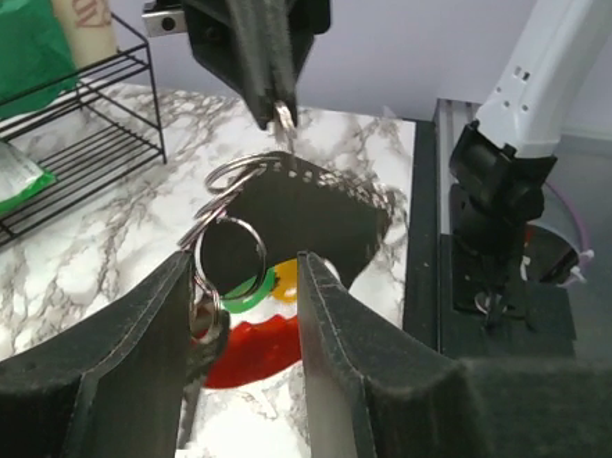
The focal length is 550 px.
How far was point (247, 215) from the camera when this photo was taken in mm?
160

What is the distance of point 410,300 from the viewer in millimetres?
568

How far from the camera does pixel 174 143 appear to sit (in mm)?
736

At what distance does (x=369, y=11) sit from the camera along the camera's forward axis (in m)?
0.762

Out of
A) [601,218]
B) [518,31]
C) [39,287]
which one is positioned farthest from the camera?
[518,31]

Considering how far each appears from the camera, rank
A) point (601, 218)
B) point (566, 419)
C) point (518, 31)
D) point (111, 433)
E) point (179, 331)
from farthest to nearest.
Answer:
point (518, 31)
point (601, 218)
point (179, 331)
point (111, 433)
point (566, 419)

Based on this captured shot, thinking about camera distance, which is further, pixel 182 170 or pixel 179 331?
pixel 182 170

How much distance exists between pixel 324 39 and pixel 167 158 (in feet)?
0.975

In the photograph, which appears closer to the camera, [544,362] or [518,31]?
[544,362]

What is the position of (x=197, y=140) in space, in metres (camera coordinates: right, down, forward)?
(-0.152, -0.123, 0.745)

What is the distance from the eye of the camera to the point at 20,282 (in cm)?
54.4

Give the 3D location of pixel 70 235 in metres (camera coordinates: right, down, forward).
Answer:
(-0.267, 0.007, 0.598)

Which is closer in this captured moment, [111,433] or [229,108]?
[111,433]

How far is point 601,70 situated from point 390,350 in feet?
2.650

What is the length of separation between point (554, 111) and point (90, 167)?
53.8cm

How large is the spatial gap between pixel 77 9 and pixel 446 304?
1.601 ft

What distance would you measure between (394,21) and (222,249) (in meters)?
0.695

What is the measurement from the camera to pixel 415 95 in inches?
33.07

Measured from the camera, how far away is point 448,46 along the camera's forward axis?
2.561ft

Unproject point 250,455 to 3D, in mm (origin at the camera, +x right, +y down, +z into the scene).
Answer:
(-45, 179, 438)

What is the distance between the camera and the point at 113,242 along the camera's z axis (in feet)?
1.954

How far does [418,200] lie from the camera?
680 mm

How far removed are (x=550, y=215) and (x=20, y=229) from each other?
61.9 centimetres
